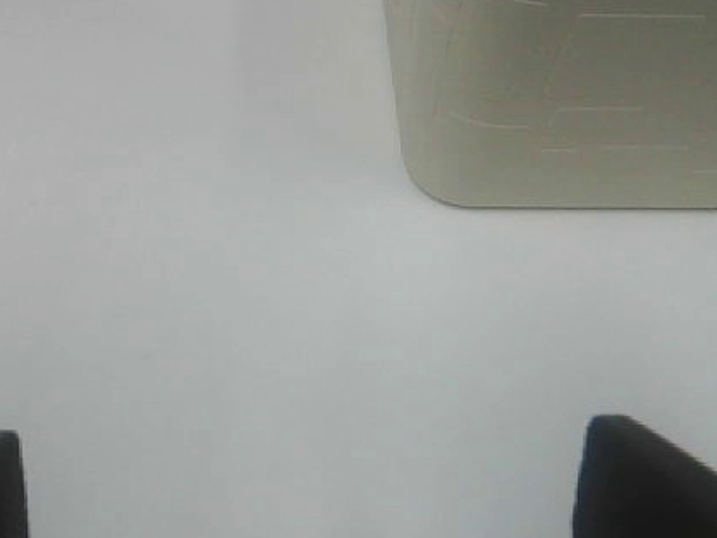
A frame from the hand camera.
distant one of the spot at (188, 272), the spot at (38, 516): The spot at (188, 272)
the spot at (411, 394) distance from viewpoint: 37.3 cm
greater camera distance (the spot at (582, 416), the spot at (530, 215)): The spot at (530, 215)
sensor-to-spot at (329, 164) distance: 44.0 cm
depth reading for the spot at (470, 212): 43.2 cm
